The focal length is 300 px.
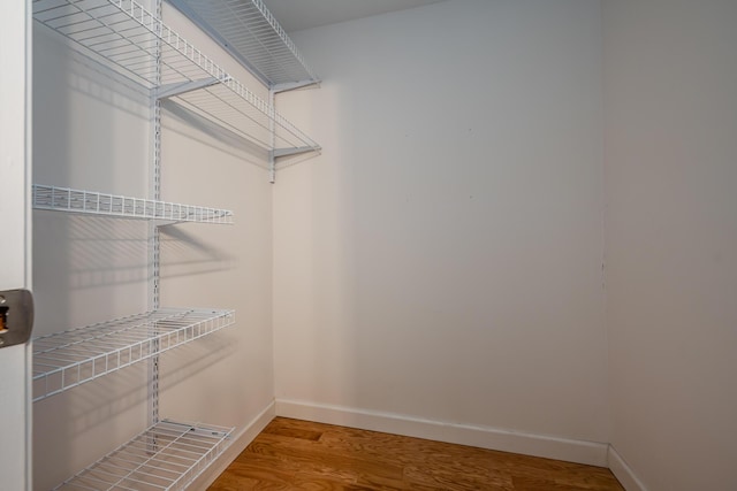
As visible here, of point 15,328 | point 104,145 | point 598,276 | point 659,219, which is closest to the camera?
point 15,328

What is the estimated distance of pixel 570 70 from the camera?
1395mm

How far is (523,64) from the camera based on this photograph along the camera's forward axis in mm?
1444

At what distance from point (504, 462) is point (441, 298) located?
788mm

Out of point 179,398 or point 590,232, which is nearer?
point 179,398

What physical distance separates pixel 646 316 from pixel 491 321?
58 cm

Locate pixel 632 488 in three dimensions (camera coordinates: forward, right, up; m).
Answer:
(1.17, 1.04, -0.96)

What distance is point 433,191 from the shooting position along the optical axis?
5.11 feet

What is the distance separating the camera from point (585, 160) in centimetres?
138

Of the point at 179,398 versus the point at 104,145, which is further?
the point at 179,398

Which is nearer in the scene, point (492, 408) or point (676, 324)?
point (676, 324)

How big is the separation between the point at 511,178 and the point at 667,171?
549 millimetres

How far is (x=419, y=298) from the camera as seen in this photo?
1575 mm

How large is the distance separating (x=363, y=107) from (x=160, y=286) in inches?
51.2

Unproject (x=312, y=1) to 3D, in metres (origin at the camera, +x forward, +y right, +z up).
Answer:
(1.53, -0.29, 1.25)

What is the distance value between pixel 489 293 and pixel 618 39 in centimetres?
122

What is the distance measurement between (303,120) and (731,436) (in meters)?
2.06

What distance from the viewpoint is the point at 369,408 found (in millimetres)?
1632

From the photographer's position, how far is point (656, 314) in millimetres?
1074

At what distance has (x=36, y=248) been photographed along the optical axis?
70 centimetres

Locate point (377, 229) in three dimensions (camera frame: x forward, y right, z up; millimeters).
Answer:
(1632, 47, 88)

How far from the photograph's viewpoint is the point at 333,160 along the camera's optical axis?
5.53 ft

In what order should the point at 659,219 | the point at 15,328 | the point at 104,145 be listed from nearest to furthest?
the point at 15,328
the point at 104,145
the point at 659,219
